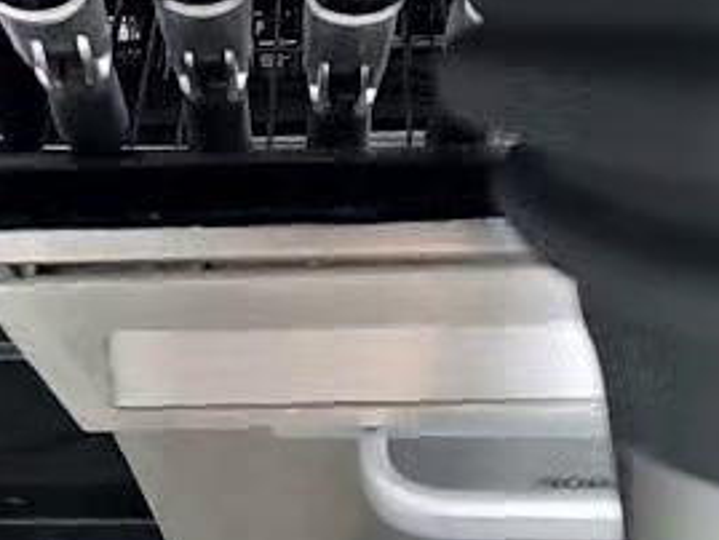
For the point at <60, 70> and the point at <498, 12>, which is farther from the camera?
point at <60, 70>
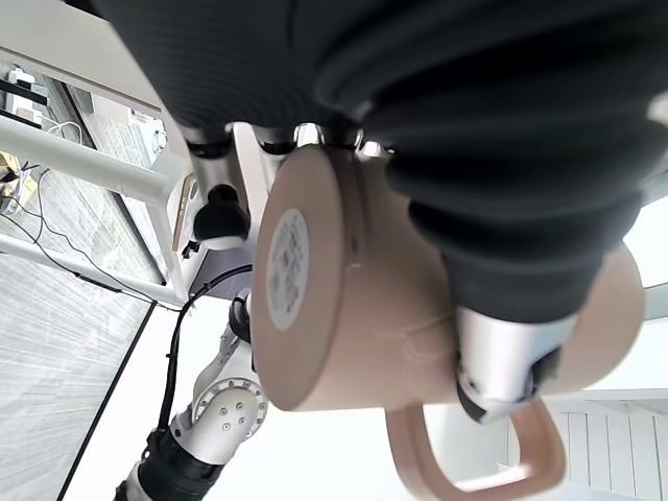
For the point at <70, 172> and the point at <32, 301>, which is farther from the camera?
point at <32, 301>
